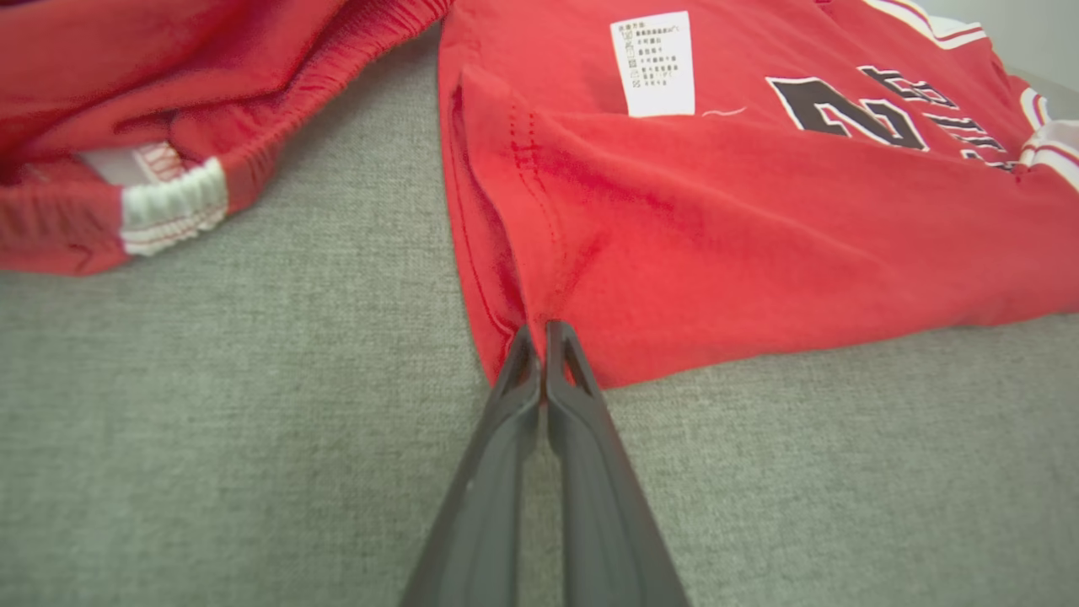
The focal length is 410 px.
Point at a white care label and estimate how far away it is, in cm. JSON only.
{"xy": [653, 47], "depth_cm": 13.0}
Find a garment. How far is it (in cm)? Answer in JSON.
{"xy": [840, 212], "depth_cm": 14.6}
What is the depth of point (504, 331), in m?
0.101
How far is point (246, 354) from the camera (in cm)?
8.8
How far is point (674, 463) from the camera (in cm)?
9.7
